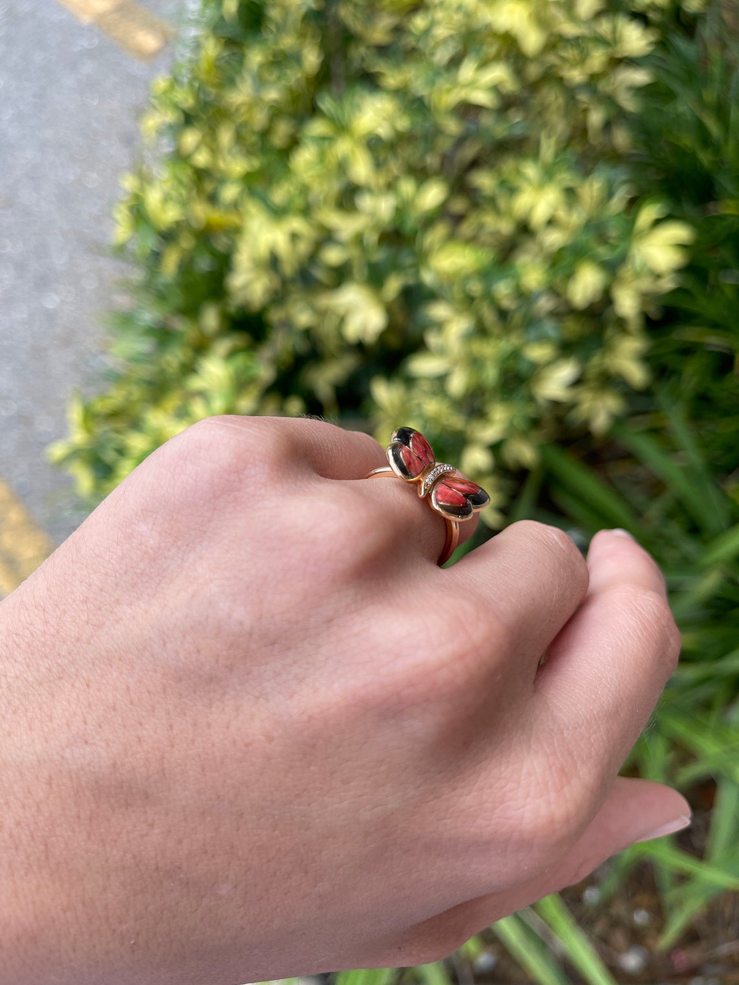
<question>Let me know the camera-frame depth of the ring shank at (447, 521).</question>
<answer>About 15.4 cm from the camera.</answer>
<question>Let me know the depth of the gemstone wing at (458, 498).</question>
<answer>About 14.9 cm from the camera.</answer>
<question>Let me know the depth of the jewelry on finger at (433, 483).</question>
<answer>About 15.0 cm from the camera.</answer>
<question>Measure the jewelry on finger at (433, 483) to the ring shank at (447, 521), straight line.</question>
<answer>0.7 cm</answer>
